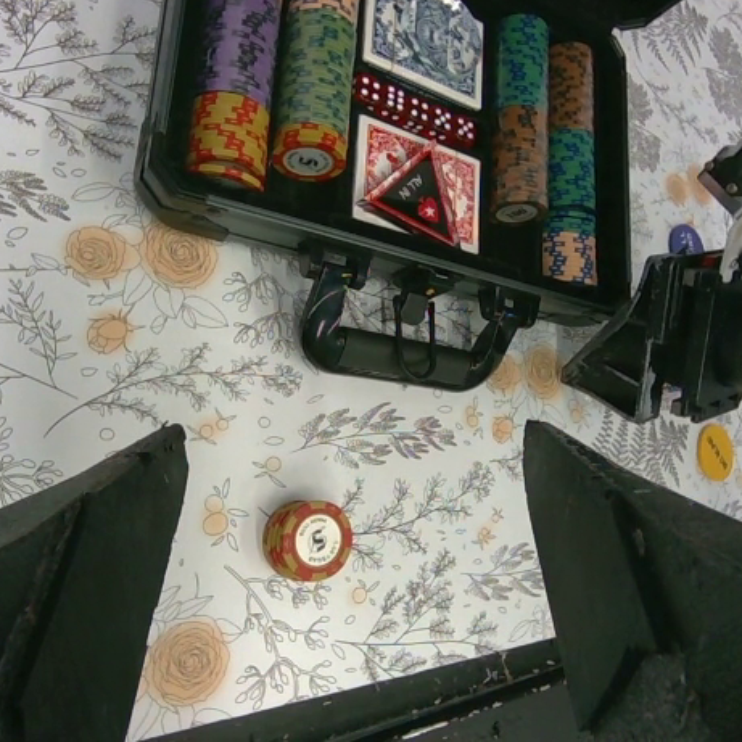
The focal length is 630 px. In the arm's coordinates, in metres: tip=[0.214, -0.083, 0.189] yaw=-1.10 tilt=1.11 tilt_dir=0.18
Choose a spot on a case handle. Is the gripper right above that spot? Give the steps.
Case handle: pixel (338, 348)
Going straight down, the gripper lands at: (165, 454)
Error right in the picture ~ 0.085 m
Error up in the picture ~ 0.057 m
Picture right, in the arm's axes = (cos(yaw), sin(yaw)) = (cos(-1.10), sin(-1.10)) = (0.454, -0.891)
Picture up, in the arm's axes = (-sin(yaw), cos(yaw)) = (0.891, 0.454)
Move = error right * picture right + error up * picture up = 0.085 * (0.454, -0.891) + 0.057 * (0.891, 0.454) = (0.089, -0.050) m
New position = tip + move = (0.214, -0.083) + (0.089, -0.050) = (0.303, -0.133) m
Length of the move = sqrt(0.089**2 + (-0.050)**2) = 0.102 m
Lined up (within 0.02 m)? 0.102 >= 0.02, so no
